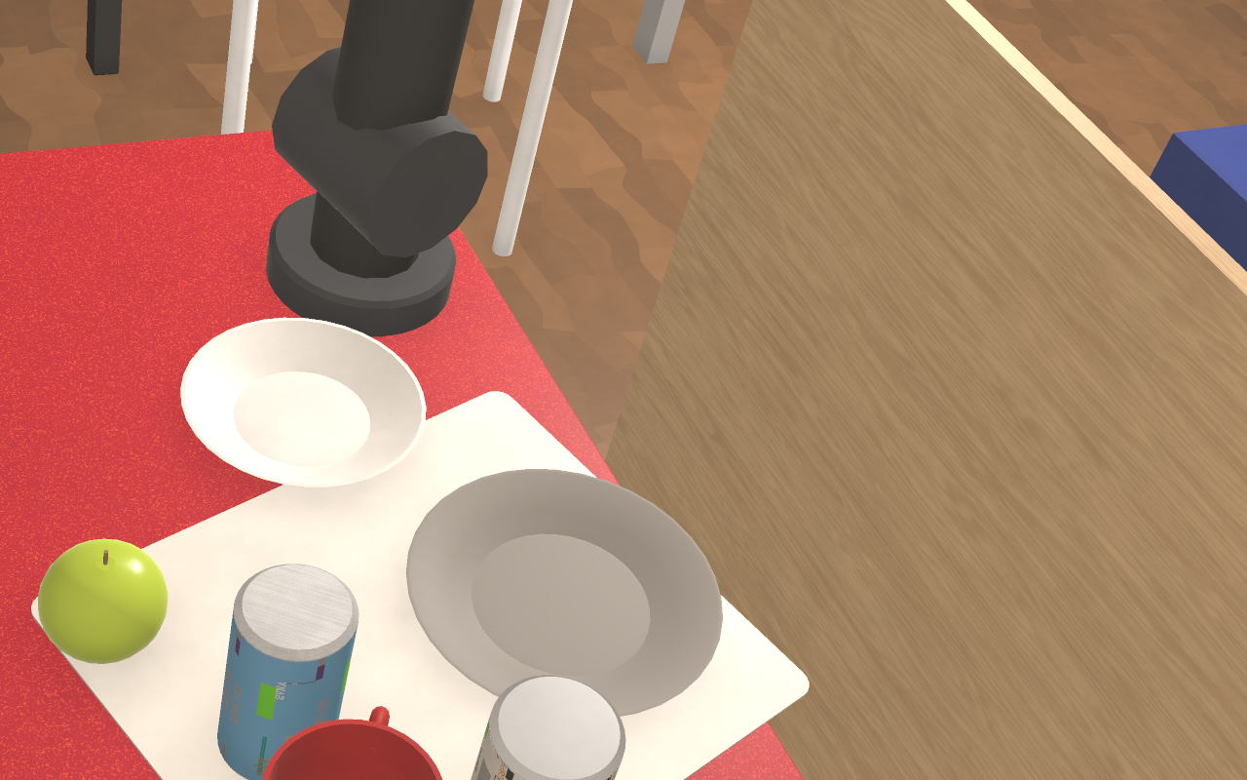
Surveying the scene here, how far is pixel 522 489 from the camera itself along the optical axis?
3.829 feet

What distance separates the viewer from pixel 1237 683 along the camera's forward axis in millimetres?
1209

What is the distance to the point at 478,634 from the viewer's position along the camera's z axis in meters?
1.080

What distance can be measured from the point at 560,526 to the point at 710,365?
2.027ft

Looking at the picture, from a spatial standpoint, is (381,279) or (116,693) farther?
(381,279)

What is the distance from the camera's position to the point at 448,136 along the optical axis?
118.3 centimetres

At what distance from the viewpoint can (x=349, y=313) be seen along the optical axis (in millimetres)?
1248

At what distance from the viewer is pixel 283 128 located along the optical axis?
48.06 inches

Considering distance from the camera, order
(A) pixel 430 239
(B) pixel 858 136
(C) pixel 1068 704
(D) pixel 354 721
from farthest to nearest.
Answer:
(B) pixel 858 136, (C) pixel 1068 704, (A) pixel 430 239, (D) pixel 354 721

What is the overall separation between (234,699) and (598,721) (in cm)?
19.8

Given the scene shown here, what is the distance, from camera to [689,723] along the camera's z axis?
3.528 feet

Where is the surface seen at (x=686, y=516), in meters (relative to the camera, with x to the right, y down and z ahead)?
(0.067, 0.135, 1.848)

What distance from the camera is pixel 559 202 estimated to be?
2.521 m

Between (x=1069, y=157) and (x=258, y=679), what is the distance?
2.336 ft

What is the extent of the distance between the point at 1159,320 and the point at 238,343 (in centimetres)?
64.8

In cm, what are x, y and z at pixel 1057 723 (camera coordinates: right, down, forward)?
(34.7, 26.7, 138.1)

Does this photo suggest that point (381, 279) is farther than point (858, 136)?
No
